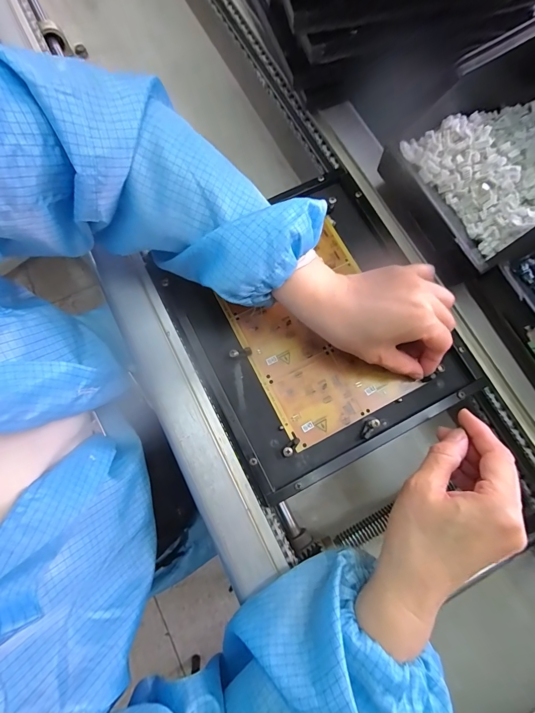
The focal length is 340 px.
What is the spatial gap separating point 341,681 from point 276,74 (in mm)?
575

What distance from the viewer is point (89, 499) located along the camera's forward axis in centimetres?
24.6

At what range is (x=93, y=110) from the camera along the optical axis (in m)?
0.21

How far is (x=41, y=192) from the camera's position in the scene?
0.22 m

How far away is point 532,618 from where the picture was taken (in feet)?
1.20

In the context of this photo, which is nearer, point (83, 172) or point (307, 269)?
point (83, 172)

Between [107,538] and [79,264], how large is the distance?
3.512 ft

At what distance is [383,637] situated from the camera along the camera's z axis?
0.677 feet

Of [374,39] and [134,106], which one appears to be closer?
[134,106]

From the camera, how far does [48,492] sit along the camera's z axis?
21.9cm

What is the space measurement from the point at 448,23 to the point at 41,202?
0.40 metres

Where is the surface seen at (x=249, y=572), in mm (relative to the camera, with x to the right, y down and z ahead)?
(-15, 177, 278)

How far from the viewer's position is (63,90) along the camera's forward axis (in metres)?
0.20

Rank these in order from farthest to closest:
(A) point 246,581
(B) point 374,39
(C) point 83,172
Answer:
(B) point 374,39, (A) point 246,581, (C) point 83,172

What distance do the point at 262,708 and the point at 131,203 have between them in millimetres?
347

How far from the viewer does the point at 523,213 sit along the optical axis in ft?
0.98

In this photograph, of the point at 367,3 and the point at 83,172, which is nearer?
the point at 83,172

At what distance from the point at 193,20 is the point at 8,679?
83.6cm

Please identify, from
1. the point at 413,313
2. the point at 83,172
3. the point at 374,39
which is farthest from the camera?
the point at 374,39

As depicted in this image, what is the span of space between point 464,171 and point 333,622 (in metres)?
0.38

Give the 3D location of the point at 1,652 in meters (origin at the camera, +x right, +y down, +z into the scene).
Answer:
(-0.147, 0.164, 0.188)

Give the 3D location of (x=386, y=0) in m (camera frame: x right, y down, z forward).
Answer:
(0.102, -0.304, 0.290)

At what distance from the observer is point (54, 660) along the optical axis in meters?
0.21
